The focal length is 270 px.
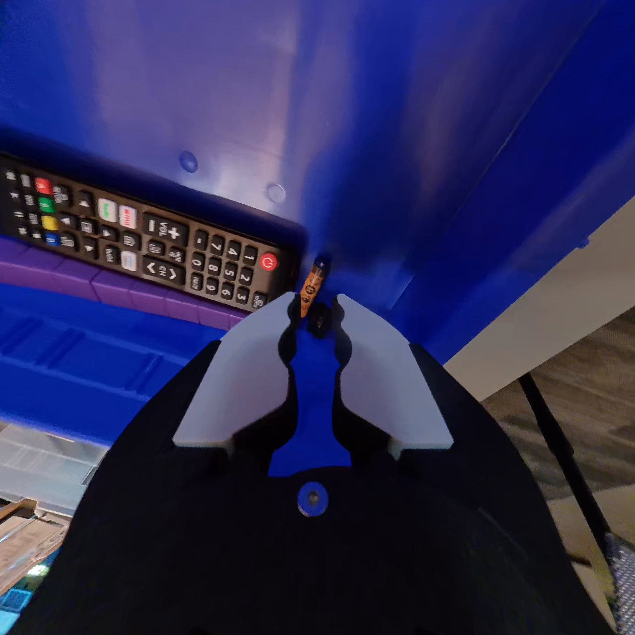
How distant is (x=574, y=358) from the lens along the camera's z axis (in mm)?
1133

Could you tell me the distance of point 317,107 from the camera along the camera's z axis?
109mm

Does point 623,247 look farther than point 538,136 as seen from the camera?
Yes

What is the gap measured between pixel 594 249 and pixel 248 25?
17.9cm

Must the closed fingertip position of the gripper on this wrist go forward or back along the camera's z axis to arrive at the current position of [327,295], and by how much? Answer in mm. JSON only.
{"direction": "forward", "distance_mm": 28}

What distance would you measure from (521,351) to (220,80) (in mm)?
227

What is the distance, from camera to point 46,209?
5.28 inches

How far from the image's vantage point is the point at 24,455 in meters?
0.363

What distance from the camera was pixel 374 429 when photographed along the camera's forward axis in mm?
66

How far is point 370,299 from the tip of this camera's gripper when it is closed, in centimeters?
4.2

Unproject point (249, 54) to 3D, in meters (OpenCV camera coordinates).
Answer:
(-0.026, -0.100, 0.101)

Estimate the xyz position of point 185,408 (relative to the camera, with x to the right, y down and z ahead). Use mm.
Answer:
(-35, 24, 71)

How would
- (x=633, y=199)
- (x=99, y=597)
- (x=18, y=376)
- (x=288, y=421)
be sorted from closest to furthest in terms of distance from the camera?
1. (x=99, y=597)
2. (x=288, y=421)
3. (x=633, y=199)
4. (x=18, y=376)

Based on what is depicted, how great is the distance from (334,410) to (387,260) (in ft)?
0.331

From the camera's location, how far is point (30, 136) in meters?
0.134

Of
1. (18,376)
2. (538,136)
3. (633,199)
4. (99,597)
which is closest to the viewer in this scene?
(99,597)

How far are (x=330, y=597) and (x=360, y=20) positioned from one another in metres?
0.152

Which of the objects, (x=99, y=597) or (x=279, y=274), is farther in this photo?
(x=279, y=274)

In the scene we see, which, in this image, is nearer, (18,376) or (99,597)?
(99,597)

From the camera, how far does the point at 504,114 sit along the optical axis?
0.101 m

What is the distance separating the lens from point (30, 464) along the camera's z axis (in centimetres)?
35.9

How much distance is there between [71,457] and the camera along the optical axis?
377 mm

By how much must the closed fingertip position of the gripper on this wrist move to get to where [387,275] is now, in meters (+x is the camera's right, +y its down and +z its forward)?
(0.042, -0.015, 0.011)

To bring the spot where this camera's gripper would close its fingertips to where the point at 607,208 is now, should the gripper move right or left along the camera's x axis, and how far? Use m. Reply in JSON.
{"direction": "right", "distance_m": 0.082}

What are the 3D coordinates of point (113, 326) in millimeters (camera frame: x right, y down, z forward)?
(-124, 5, 162)

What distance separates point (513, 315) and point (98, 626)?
0.201 metres

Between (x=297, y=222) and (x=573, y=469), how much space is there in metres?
0.759
